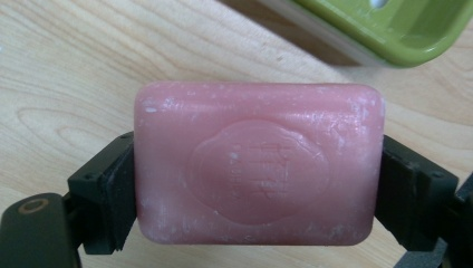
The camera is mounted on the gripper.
- Pretend the robot grabs the green soap dish seen at (x=345, y=20) and brings it to the pink soap bar. Does the gripper carry it left or right in the frame?
A) right
B) left
- B
- Suppose the green soap dish seen at (x=345, y=20) doesn't move. Would the pink soap bar have to travel farther from the camera or closer to the camera to reach it?
A) closer
B) farther
- B
- For grasp planning: is the width of the pink soap bar less than 2 cm?
A) Yes
B) No
- B
- To head to the pink soap bar, should the green soap dish seen at (x=345, y=20) move down or up in the image?
A) down
B) up
- A
